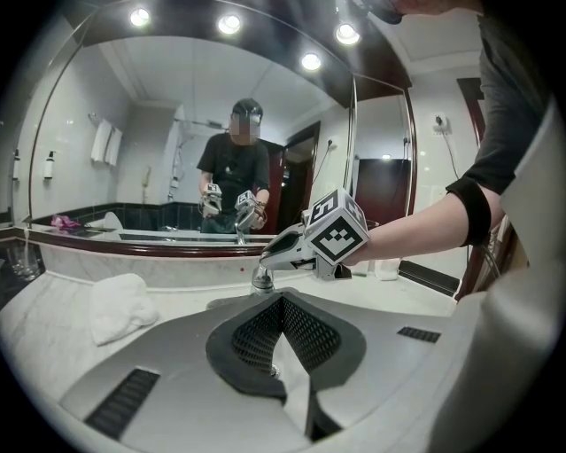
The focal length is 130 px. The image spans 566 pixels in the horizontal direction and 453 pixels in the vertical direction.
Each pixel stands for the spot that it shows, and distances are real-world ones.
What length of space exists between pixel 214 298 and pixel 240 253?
0.141m

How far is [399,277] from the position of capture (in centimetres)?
55.6

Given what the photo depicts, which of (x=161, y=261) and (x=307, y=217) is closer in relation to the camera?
(x=307, y=217)

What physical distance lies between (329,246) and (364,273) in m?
0.542

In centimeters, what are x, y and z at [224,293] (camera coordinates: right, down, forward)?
(-16.4, 19.1, 33.6)

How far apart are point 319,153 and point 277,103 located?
76.0cm

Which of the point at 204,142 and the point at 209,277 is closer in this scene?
the point at 209,277

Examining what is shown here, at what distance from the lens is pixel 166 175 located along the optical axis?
131.5 centimetres

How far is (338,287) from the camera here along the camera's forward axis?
457 millimetres

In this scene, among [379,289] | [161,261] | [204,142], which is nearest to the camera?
[161,261]

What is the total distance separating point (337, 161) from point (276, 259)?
1024 millimetres

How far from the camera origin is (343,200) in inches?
6.13

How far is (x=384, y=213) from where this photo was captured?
1486 millimetres

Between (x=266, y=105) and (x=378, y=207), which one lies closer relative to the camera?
(x=266, y=105)

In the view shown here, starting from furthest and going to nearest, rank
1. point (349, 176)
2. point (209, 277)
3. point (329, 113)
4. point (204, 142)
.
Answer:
point (204, 142) > point (329, 113) > point (349, 176) > point (209, 277)

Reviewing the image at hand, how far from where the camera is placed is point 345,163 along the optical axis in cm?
88.8

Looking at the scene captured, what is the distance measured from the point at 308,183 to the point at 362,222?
3.879 ft

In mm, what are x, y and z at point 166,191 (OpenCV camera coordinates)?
(-1542, -473, 1409)

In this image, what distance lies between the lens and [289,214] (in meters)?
1.838

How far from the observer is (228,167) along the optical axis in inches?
33.52

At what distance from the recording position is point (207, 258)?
1.056ft

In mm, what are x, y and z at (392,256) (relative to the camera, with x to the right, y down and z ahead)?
(197, 54, 198)

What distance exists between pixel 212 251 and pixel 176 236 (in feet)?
1.848
